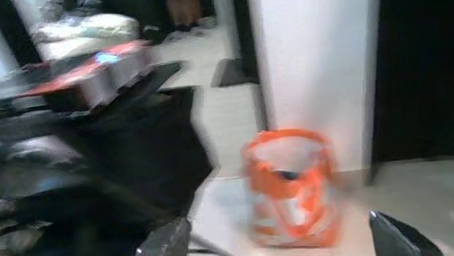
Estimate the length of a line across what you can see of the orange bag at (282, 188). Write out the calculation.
Real span ≈ 25.6 cm
Endpoints: (250, 191), (331, 185)
Span in pixels = √((331 - 250)² + (191 - 185)²) = 81 px
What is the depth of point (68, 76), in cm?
78.5
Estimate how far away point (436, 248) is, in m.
0.09
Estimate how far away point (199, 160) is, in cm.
96.9
